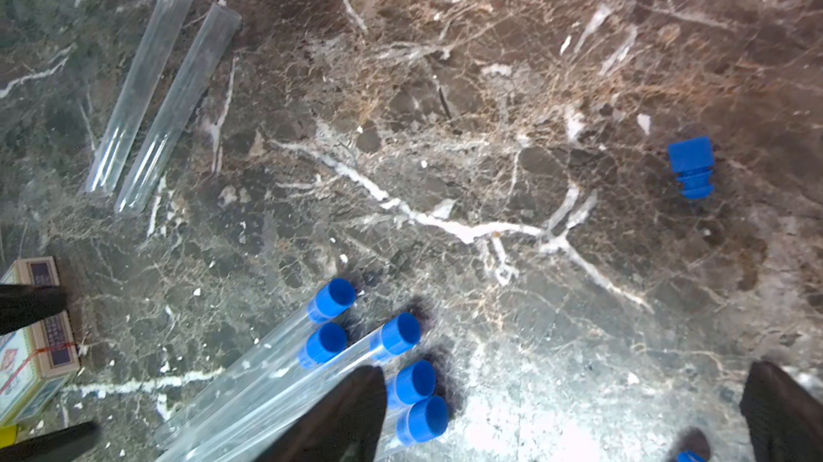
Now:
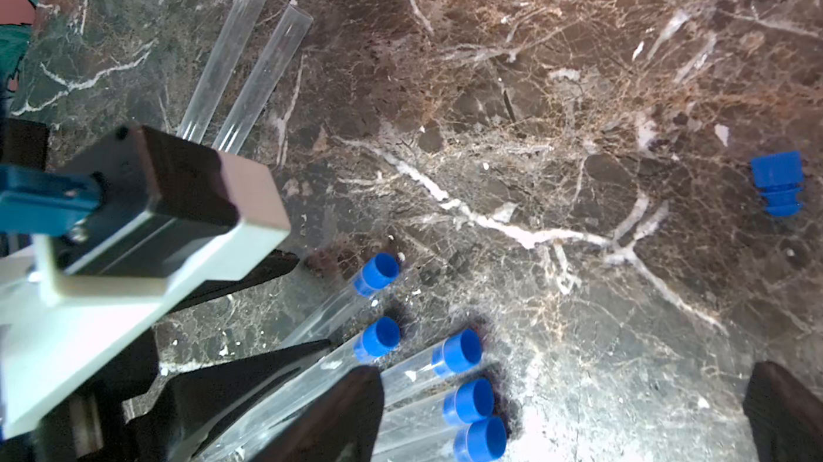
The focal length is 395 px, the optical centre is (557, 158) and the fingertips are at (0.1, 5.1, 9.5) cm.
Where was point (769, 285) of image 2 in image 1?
[689, 264]
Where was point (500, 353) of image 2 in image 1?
[444, 347]
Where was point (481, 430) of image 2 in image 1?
[421, 410]
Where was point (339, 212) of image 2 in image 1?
[279, 217]
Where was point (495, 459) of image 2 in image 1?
[438, 442]
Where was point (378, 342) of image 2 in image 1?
[323, 347]
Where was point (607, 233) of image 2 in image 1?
[541, 224]
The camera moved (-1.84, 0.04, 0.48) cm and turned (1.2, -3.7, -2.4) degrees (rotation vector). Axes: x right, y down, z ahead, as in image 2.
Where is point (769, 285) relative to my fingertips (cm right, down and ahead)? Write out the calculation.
Same point in image 1: (689, 264)
Lens distortion: small
Without the rotation = (689, 264) rotated by (-1.2, 3.7, 2.4) degrees = (714, 282)
Parallax in x = 714 - 769 = -55 px
Pixels from centre = 714 - 557 = 157 px
Depth = (focal length * move right - pixels from centre * move ahead) / parallax = (395 * (-1.84) - 157 * 0.48) / (-55) = (-726.8 - 75.36) / (-55) = -802.16 / (-55) = 14.6 cm
Right of the camera: about 7.8 cm
Down from the camera: about 4.4 cm
Offset = (right, down, depth) - fingertips = (7.8, 4.4, 14.6) - (0.1, 5.1, 9.5) = (7.7, -0.7, 5.1) cm
If I closed now, would that point be between the fingertips? no
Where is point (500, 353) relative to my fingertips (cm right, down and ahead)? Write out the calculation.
Same point in image 1: (444, 347)
Lens distortion: small
Without the rotation = (444, 347) rotated by (-1.2, 3.7, 2.4) degrees = (462, 350)
Parallax in x = 462 - 500 = -38 px
Pixels from centre = 462 - 557 = -95 px
Depth = (focal length * move right - pixels from centre * move ahead) / parallax = (395 * (-1.84) - (-95) * 0.48) / (-38) = (-726.8 - (-45.6)) / (-38) = -681.2 / (-38) = 17.9 cm
Right of the camera: about -2.6 cm
Down from the camera: about 8.2 cm
Offset = (right, down, depth) - fingertips = (-2.6, 8.2, 17.9) - (0.1, 5.1, 9.5) = (-2.7, 3.1, 8.4) cm
If I closed now, would that point be between the fingertips? no
